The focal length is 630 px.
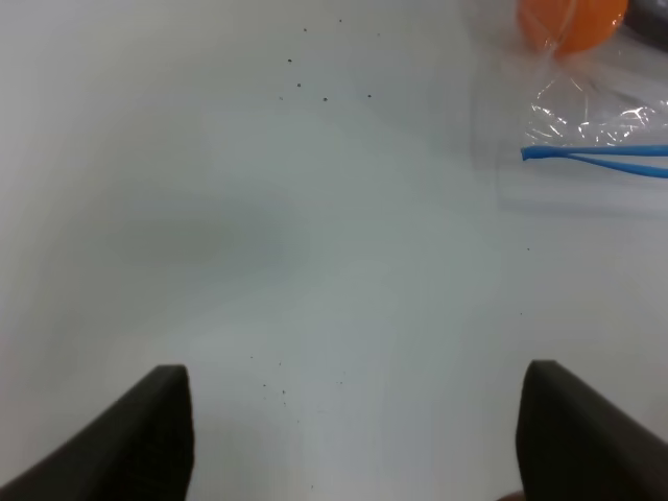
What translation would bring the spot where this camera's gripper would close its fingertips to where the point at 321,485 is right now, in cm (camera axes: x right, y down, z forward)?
(-1.3, 9.4, 21.9)

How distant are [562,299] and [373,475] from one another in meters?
0.17

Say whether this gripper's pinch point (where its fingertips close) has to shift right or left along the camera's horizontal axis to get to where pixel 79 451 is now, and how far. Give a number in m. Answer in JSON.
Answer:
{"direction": "left", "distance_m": 0.040}

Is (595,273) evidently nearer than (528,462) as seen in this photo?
No

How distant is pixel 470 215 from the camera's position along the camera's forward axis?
43.7cm

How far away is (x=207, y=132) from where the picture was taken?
0.45 m

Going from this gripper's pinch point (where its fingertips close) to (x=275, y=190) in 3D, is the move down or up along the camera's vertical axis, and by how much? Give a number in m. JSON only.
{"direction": "up", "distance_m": 0.074}

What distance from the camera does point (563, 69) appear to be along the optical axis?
1.686ft

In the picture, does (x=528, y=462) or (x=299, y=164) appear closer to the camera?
(x=528, y=462)

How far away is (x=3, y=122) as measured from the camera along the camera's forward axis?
44.0 cm

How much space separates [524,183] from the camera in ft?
1.49

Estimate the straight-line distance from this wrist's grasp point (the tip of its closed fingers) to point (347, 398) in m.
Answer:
0.25

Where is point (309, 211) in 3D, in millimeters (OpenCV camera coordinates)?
(-21, -29, 427)

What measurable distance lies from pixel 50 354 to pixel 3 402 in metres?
0.03

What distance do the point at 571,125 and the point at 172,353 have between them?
1.099ft

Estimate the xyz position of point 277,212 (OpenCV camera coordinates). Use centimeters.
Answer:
(-4.2, -2.8, 42.4)

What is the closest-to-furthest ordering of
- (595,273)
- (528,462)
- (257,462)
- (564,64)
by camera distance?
(528,462), (257,462), (595,273), (564,64)

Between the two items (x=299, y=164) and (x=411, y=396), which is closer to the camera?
(x=411, y=396)

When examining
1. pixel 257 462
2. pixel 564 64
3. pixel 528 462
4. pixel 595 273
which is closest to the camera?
pixel 528 462

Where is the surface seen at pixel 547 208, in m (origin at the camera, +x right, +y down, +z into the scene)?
(0.145, -0.032, 0.446)

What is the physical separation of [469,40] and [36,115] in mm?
335

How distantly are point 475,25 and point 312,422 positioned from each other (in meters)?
0.36

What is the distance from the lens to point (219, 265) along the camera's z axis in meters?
0.40

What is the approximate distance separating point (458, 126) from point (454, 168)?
1.56 inches

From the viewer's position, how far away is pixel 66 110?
0.45 metres

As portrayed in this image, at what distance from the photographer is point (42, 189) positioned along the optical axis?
416 mm

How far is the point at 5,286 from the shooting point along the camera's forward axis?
0.38 m
